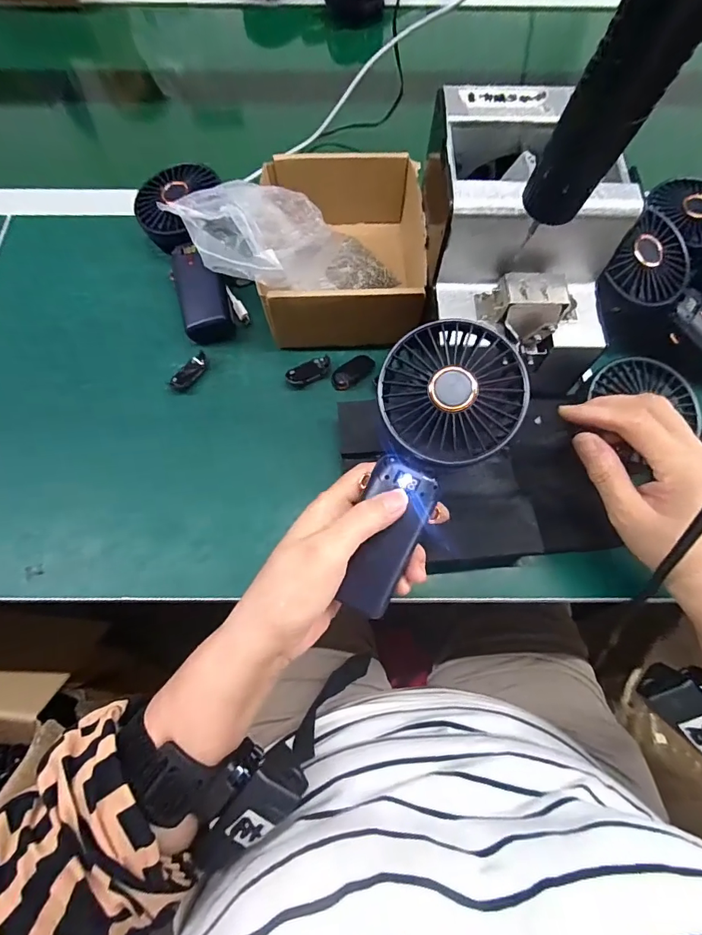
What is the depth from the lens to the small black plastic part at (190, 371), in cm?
39.7
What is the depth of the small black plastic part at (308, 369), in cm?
39.5
